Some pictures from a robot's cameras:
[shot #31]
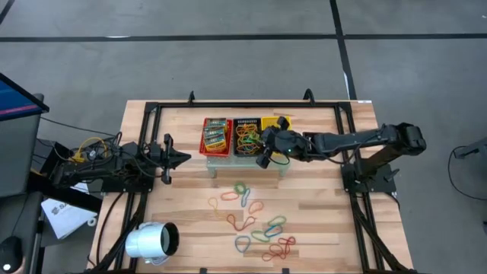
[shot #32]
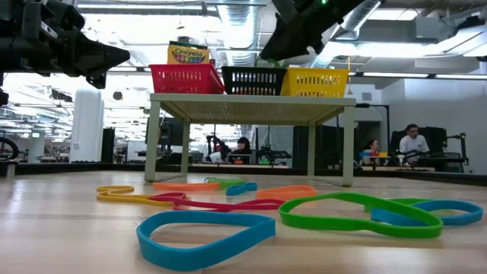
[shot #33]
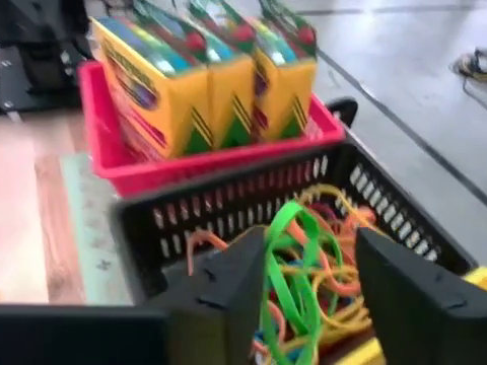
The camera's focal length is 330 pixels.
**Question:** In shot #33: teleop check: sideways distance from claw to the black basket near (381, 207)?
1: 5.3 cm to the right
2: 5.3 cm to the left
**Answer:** 1

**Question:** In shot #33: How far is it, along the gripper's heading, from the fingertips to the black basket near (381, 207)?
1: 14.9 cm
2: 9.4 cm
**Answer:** 2

